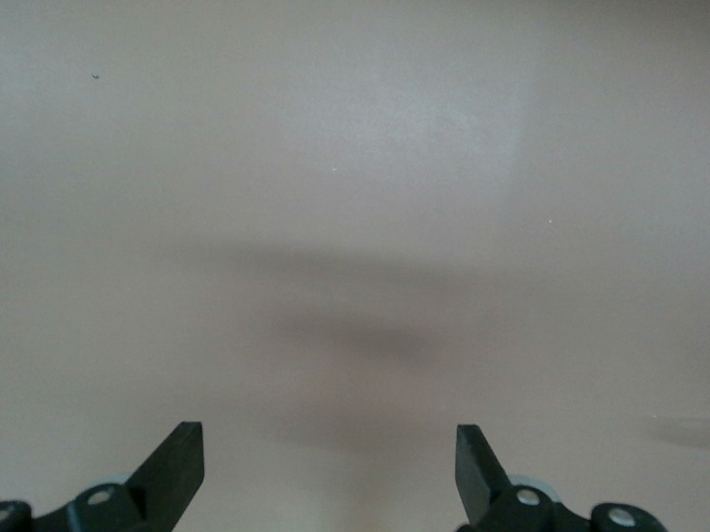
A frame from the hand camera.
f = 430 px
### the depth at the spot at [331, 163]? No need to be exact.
0.52 m.

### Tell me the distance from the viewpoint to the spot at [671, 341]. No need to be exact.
0.55 m.

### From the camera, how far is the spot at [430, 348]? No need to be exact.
0.57 m.

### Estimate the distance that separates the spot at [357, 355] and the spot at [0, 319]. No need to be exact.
0.50 m.

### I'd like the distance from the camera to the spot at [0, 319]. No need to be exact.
0.59 m.

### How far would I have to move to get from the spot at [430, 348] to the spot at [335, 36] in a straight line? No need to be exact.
0.40 m.

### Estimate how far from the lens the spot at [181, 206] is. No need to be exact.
0.54 m.

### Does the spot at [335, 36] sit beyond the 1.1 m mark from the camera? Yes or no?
No.

